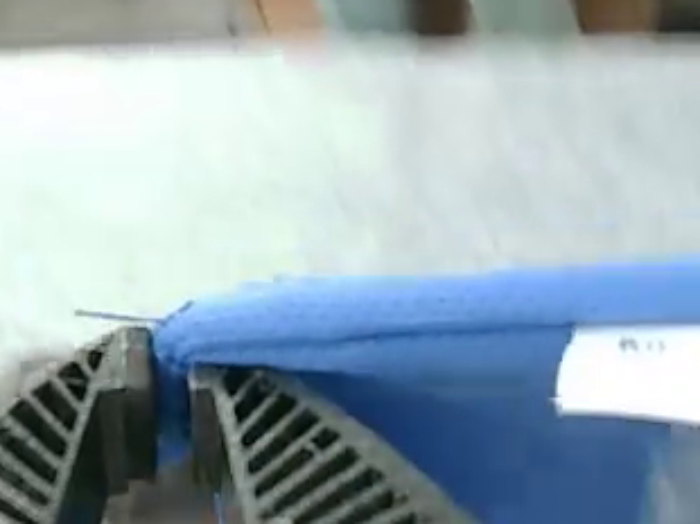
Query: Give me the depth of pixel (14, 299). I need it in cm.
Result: Approximately 55.2 centimeters.
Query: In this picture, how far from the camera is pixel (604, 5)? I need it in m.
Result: Approximately 1.476 meters.
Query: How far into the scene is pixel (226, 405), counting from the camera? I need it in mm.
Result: Approximately 119 millimeters.
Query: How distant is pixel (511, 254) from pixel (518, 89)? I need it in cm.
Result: Approximately 12.1 centimeters.
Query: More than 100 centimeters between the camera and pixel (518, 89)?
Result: No.
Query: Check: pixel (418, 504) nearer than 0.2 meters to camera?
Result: Yes.
